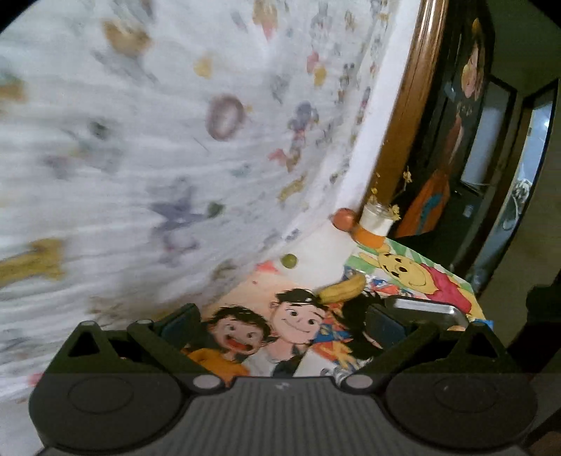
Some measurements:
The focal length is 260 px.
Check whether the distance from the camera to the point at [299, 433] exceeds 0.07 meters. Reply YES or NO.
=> NO.
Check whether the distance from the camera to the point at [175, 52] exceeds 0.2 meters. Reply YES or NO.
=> NO.
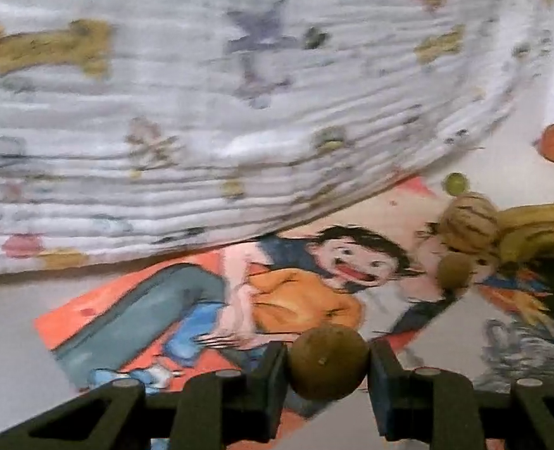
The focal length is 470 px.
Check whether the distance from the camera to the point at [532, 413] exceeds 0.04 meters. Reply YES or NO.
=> YES.
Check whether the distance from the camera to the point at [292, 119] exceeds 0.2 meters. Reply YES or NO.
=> YES.
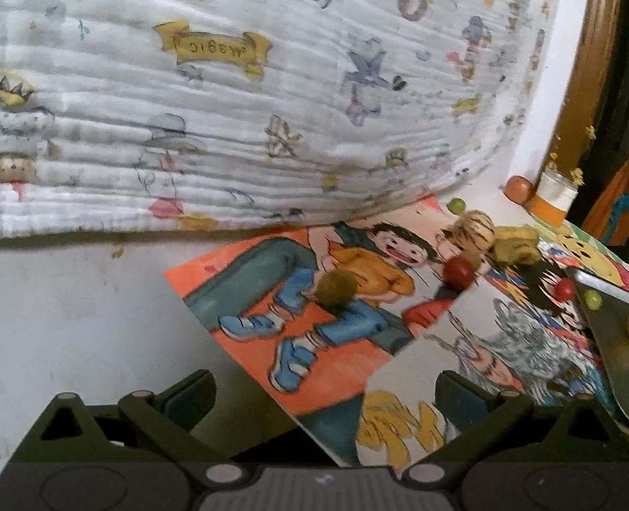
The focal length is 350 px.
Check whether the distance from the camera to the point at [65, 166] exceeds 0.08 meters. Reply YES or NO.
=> YES.
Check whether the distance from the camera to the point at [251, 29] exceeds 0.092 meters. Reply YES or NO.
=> YES.
